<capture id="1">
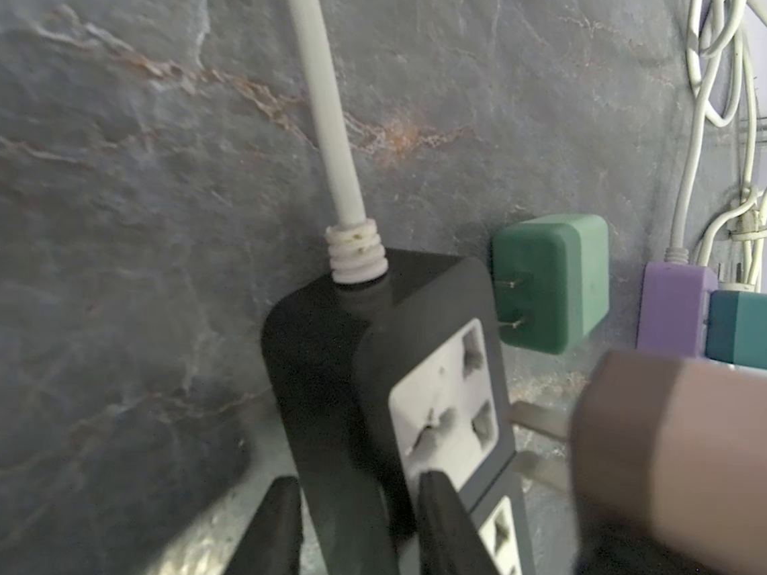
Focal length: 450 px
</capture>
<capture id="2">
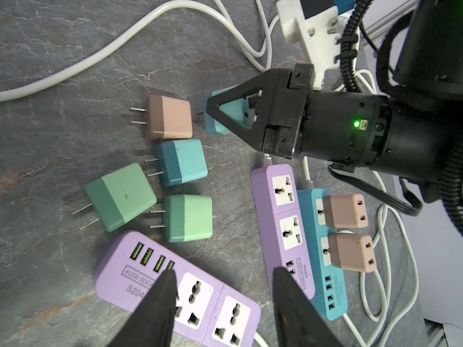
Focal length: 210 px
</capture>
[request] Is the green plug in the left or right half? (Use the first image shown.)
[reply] Right.
